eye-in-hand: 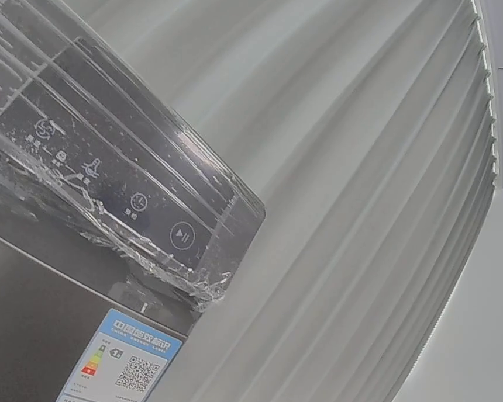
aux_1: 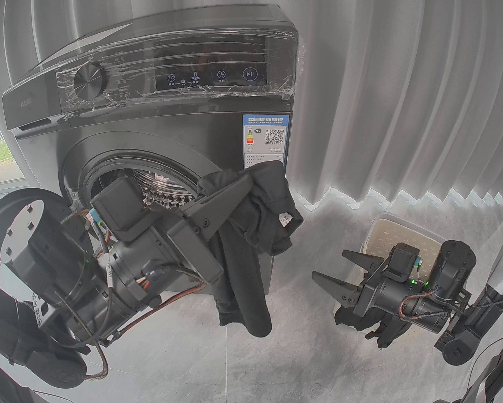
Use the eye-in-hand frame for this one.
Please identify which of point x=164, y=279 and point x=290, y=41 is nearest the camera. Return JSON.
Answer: {"value": "point x=164, y=279"}
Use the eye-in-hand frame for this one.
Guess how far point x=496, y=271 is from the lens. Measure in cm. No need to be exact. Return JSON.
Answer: {"value_cm": 199}
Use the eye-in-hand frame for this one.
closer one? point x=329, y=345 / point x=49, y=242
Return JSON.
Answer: {"value": "point x=49, y=242"}
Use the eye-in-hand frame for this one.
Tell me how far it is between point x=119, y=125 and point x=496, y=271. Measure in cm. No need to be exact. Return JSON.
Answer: {"value_cm": 280}
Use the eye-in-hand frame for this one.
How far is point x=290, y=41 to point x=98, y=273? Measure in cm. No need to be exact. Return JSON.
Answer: {"value_cm": 73}
